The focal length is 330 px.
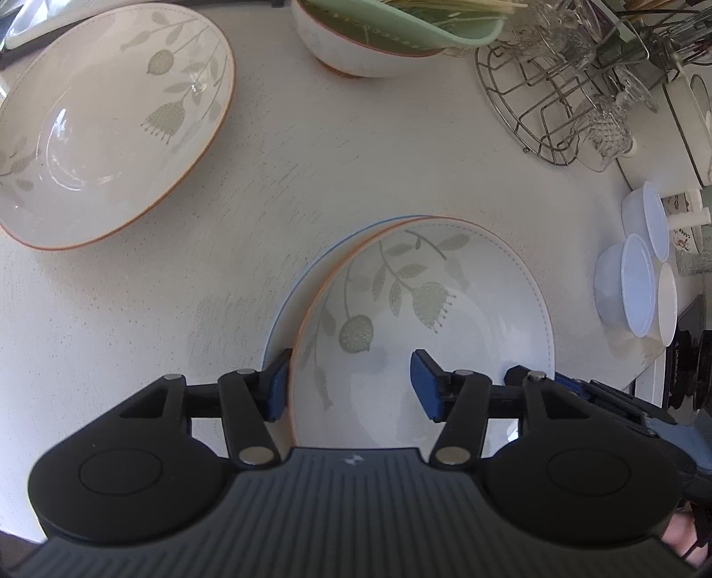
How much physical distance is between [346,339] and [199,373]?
8.9 centimetres

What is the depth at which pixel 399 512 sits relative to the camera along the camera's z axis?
0.04m

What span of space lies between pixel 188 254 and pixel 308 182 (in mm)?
87

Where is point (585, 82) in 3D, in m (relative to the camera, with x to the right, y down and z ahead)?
(0.377, -0.319, 0.373)

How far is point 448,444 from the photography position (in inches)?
2.48

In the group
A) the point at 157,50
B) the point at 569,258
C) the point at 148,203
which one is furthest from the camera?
the point at 569,258

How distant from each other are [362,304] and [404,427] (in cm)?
8.6

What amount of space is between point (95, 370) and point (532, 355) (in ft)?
0.93

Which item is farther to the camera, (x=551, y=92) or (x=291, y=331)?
(x=551, y=92)

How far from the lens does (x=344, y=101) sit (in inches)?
8.68

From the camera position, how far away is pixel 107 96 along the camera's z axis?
0.16 meters

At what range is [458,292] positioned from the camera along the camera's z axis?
0.672 ft

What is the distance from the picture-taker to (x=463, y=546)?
1.41 inches

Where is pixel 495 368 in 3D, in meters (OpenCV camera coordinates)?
(0.097, 0.063, 0.211)

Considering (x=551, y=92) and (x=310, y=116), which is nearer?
(x=310, y=116)

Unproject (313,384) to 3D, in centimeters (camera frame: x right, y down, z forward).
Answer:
(-2.3, 5.7, 17.2)

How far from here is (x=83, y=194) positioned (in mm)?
154

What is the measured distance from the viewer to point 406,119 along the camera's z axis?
0.24 m

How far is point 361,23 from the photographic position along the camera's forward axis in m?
0.15

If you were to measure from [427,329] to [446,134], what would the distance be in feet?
0.53

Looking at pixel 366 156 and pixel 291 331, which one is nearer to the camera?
pixel 291 331

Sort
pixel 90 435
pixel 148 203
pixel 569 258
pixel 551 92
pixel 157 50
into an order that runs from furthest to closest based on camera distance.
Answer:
1. pixel 551 92
2. pixel 569 258
3. pixel 157 50
4. pixel 148 203
5. pixel 90 435

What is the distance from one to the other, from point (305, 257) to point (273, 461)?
0.496 feet
